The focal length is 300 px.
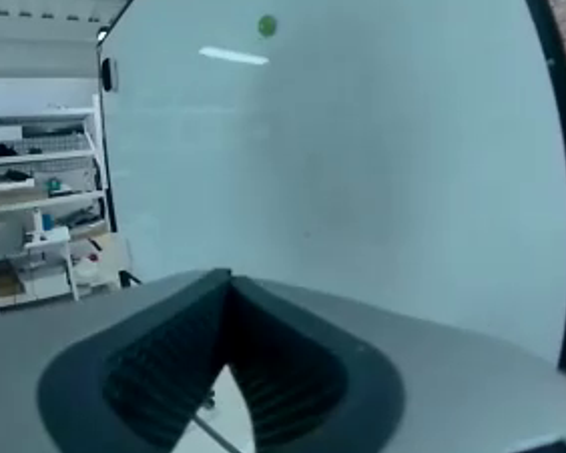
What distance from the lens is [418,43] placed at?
0.259 m

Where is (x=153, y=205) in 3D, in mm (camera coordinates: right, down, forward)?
(-333, -42, 753)

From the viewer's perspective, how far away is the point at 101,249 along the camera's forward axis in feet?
3.005

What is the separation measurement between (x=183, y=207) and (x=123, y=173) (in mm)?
379

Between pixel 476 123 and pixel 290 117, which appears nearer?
pixel 476 123

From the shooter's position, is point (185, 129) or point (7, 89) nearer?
point (185, 129)

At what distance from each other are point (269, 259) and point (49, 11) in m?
3.297

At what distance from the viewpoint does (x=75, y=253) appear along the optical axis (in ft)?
8.614

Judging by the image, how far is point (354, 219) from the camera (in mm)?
378

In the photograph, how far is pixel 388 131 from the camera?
0.315 meters

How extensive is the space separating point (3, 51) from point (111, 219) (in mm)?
2783

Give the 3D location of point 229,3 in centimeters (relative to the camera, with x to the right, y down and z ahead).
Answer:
(-7.9, -35.9, 39.5)

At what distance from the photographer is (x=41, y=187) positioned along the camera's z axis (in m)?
2.240

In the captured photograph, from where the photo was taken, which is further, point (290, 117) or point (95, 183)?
point (95, 183)

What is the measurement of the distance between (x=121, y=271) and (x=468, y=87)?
3.767 feet

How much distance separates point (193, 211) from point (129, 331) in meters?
0.569

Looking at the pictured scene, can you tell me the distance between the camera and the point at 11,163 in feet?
6.744

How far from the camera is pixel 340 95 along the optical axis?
0.335m

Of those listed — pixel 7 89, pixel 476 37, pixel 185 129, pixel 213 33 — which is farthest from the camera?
pixel 7 89

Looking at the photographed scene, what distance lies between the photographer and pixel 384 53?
285mm

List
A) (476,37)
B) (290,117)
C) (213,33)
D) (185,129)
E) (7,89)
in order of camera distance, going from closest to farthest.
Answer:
(476,37) → (290,117) → (213,33) → (185,129) → (7,89)

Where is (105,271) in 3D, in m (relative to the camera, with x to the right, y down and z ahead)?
(-0.600, 0.190, 0.985)

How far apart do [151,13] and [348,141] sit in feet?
1.977
